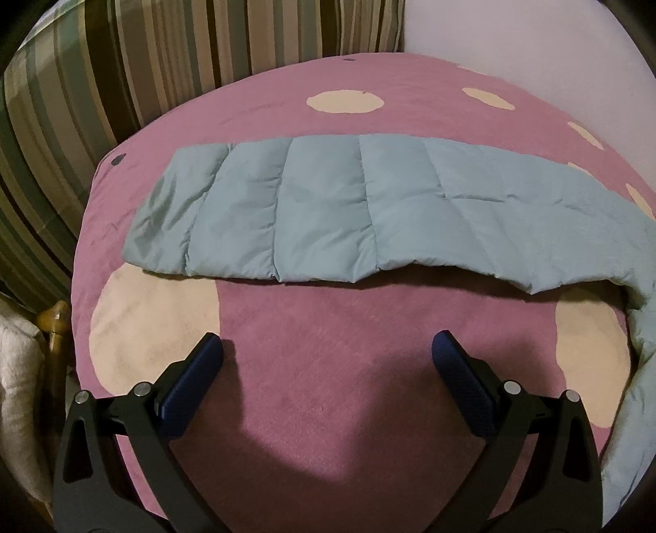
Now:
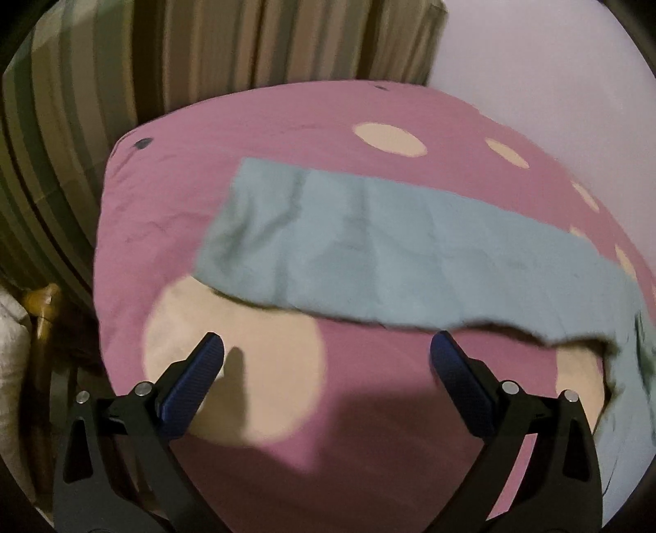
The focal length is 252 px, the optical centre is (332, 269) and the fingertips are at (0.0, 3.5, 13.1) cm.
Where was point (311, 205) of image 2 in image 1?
[226, 174]
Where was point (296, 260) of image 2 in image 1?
[201, 228]
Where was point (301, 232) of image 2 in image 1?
[210, 202]
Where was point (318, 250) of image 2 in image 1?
[221, 215]
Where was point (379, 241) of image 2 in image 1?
[287, 195]
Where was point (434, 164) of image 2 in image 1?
[393, 116]
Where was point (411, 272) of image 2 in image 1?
[323, 222]
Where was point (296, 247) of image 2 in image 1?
[203, 216]
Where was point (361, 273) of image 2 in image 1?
[262, 230]
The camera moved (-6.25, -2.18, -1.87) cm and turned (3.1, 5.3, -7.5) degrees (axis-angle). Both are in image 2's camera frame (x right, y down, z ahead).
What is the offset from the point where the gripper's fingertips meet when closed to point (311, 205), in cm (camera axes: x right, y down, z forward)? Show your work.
Same point in image 1: (226, 174)
Lens distortion: too large to triangulate
Depth ≈ 16.5 cm
Right of the camera = (x − centre x) × depth ÷ focal length = (311 − 332) × 16.5 ÷ 252 = -1.4 cm
Down from the camera = (y − centre y) × depth ÷ focal length = (205 − 269) × 16.5 ÷ 252 = -4.2 cm
Offset = (right, down, depth) − fingertips = (-1.4, -4.2, 16.5) − (0.0, 3.5, 13.1) = (-1.4, -7.7, 3.4) cm
If I closed now, would that point be between the fingertips? no
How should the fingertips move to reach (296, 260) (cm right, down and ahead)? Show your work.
Same point in image 1: (201, 228)
Lens distortion: too large to triangulate
Depth ≈ 14.1 cm
Right of the camera = (x − centre x) × depth ÷ focal length = (296 − 332) × 14.1 ÷ 252 = -2.0 cm
Down from the camera = (y − centre y) × depth ÷ focal length = (260 − 269) × 14.1 ÷ 252 = -0.5 cm
Offset = (right, down, depth) − fingertips = (-2.0, -0.5, 14.1) − (0.0, 3.5, 13.1) = (-2.0, -4.0, 1.0) cm
If I closed now, would that point be between the fingertips? no
